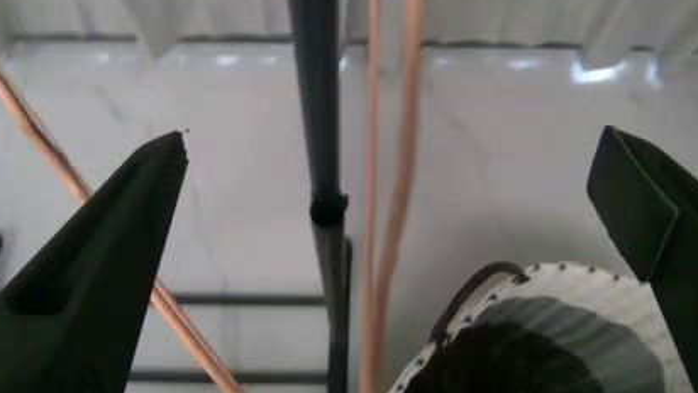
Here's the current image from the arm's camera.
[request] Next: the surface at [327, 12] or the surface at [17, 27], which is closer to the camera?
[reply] the surface at [327, 12]
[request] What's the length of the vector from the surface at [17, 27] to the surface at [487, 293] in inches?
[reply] approximately 49.2 inches
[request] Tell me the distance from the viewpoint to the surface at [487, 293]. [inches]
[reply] approximately 25.5 inches
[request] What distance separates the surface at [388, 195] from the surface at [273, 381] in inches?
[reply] approximately 17.5 inches
